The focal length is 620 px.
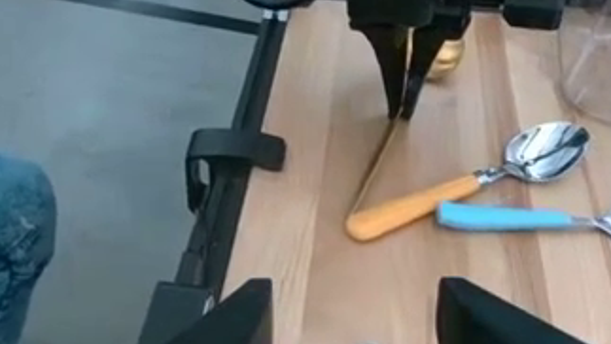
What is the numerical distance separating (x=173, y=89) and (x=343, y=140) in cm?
131.0

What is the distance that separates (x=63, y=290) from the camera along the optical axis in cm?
121.4

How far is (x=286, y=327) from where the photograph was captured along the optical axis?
0.32 meters

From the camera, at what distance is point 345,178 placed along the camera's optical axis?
394 millimetres

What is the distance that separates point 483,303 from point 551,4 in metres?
0.31

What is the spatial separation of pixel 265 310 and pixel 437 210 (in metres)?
0.30

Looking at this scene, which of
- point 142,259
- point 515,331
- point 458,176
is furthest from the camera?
point 142,259

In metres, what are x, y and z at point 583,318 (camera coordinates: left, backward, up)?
(-0.158, -0.346, -0.084)

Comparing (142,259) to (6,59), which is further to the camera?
(6,59)

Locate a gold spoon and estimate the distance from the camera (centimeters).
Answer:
(390, 146), 41.9 centimeters

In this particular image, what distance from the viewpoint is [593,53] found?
44.3 centimetres

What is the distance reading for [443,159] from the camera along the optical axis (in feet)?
1.37

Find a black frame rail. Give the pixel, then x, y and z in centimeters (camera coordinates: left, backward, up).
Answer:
[235, 155], at (4.4, -38.5, 1.0)

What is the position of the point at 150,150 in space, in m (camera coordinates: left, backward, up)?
(0.380, -1.497, 0.052)

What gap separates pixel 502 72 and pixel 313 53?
15.2cm

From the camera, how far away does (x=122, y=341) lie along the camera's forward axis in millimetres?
1159

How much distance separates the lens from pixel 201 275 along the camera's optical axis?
0.30 meters

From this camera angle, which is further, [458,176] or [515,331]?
[458,176]

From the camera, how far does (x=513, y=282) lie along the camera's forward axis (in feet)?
1.17
